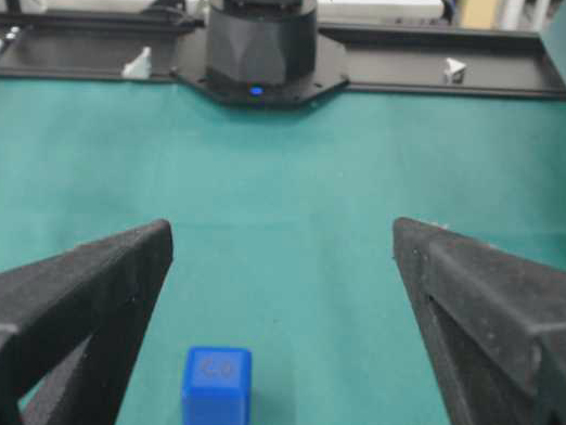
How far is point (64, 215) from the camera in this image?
57.5cm

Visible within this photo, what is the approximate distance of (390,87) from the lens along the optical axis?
76.5 cm

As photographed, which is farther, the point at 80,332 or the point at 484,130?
the point at 484,130

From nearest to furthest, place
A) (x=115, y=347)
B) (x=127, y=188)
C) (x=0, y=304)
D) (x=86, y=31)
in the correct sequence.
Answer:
(x=0, y=304)
(x=115, y=347)
(x=127, y=188)
(x=86, y=31)

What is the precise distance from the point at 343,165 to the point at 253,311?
0.673ft

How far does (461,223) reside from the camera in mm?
602

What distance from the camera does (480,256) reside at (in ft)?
0.389

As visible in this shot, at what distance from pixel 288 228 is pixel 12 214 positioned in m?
0.223

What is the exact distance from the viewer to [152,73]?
760mm

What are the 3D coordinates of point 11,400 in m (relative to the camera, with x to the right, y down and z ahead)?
(-0.033, 0.023, 0.087)

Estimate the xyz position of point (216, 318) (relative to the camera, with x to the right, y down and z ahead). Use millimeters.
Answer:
(-47, 75, 499)

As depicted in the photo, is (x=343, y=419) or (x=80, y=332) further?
(x=343, y=419)

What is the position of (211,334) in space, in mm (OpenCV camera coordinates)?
(-49, 84, 487)

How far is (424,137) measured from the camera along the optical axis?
0.705 m

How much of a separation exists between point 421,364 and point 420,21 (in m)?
0.682

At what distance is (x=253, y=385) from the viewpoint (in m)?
0.457

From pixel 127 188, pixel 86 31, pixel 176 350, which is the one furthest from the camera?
pixel 86 31

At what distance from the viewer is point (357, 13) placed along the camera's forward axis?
101.4 cm

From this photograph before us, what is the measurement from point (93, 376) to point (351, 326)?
390mm

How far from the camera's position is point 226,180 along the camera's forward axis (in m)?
0.628

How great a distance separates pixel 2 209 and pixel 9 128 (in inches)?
4.86

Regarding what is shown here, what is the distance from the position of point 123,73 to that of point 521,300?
0.704 m

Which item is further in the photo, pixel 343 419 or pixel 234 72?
pixel 234 72
